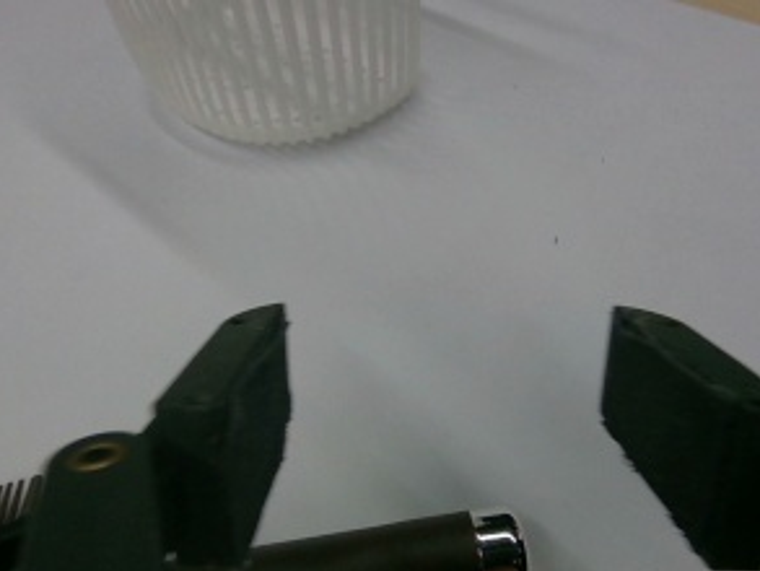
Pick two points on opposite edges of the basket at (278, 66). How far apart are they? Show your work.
Actual size ≈ 10.5 cm
Edge pixels: (141, 72), (416, 72)
Size in the image = 416 - 141 = 275 px
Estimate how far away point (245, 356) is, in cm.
8.2
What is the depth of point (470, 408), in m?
0.153
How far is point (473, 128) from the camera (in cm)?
22.1
